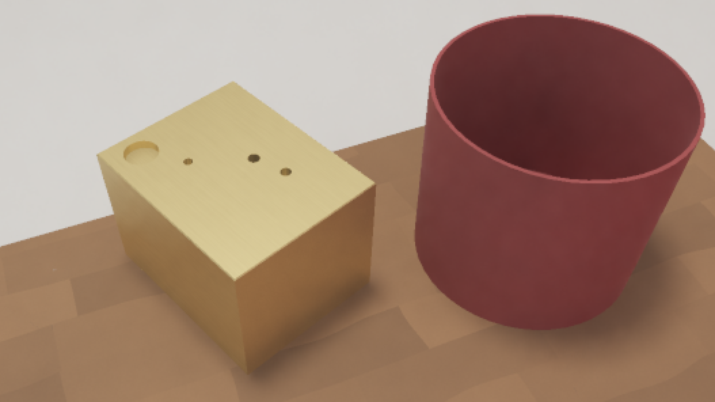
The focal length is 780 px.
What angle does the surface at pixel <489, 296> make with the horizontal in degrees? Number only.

89

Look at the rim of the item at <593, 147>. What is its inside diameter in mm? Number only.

109

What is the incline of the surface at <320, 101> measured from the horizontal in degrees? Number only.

0

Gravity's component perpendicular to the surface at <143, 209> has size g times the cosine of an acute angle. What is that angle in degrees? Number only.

90

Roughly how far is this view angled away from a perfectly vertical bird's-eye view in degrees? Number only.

44

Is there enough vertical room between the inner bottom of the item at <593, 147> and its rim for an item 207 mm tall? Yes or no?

no

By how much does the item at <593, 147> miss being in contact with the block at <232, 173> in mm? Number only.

27

